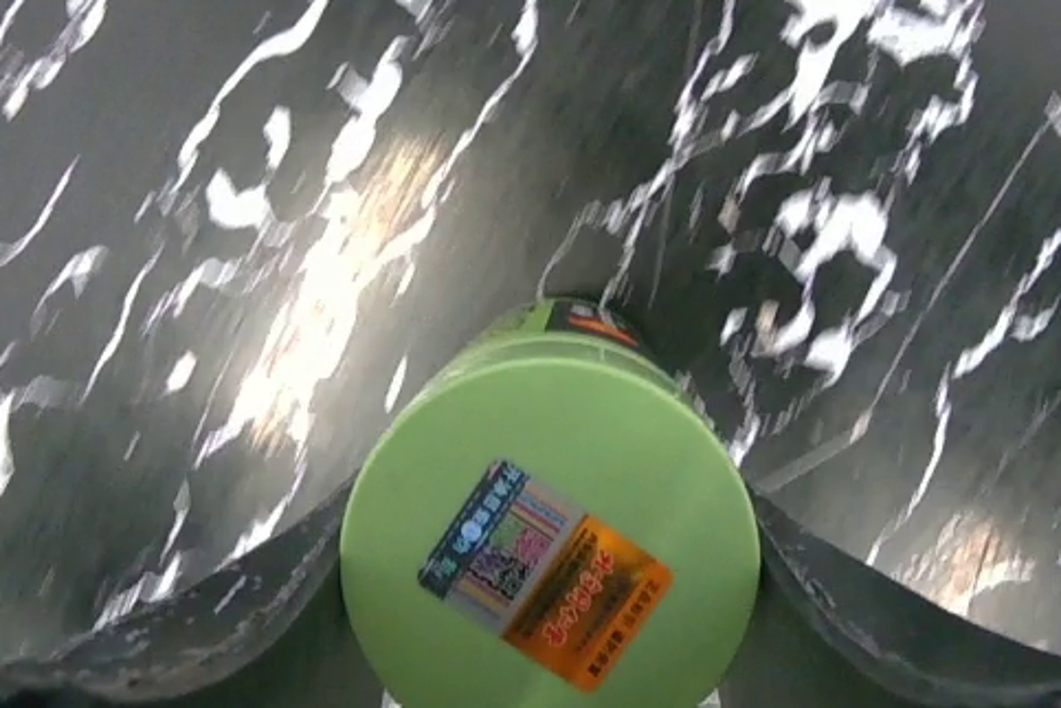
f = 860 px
Question: Give me the width of the sticker at [523, 563], please. Use centimeters.
Answer: 2.5

Question: I'd like the distance from the camera to the sticker at [523, 563]. Use centimeters.
Answer: 10.1

